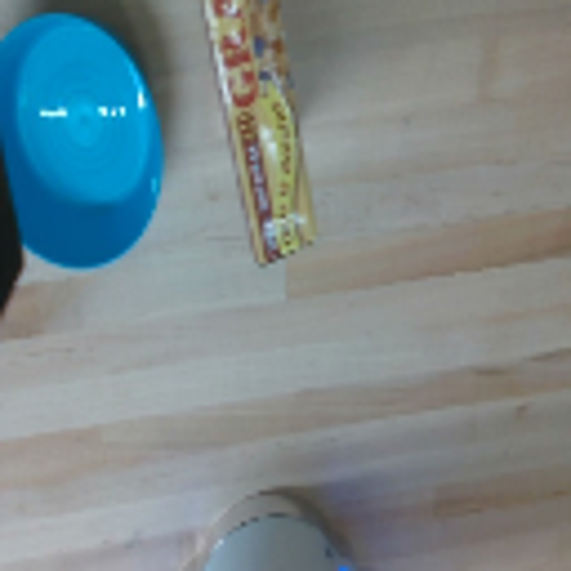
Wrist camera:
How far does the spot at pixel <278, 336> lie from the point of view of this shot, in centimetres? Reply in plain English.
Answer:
The spot at pixel <278, 336> appears at a camera distance of 44.6 cm.
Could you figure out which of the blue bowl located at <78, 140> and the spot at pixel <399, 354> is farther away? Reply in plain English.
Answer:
Of the blue bowl located at <78, 140> and the spot at pixel <399, 354>, the camera is farther from the spot at pixel <399, 354>.
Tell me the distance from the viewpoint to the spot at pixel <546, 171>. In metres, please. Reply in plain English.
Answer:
The distance from the camera to the spot at pixel <546, 171> is 0.426 m.
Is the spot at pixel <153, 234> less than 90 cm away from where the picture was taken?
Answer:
Yes
